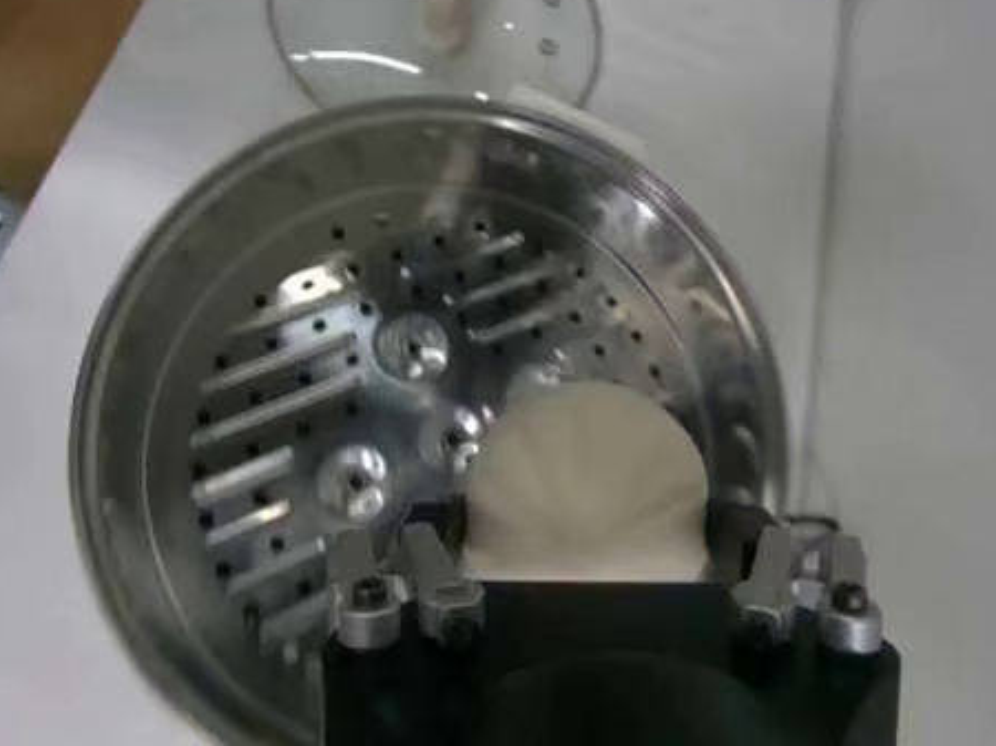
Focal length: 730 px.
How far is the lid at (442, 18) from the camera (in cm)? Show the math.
Actual size ≈ 27.8 cm
Opposite edges: (271, 18), (596, 18)
Apparent size = 596 − 271 = 325 px
Distance = focal length × actual size ÷ apparent size = 730 × 27.8 ÷ 325 = 62.4 cm
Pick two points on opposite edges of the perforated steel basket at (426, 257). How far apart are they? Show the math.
Actual size ≈ 28.9 cm
Opposite edges: (84, 542), (703, 231)
Apparent size = √((703 − 84)² + (542 − 231)²) = 693 px
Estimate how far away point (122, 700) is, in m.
0.42
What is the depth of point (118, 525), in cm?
28.1
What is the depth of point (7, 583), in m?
0.43
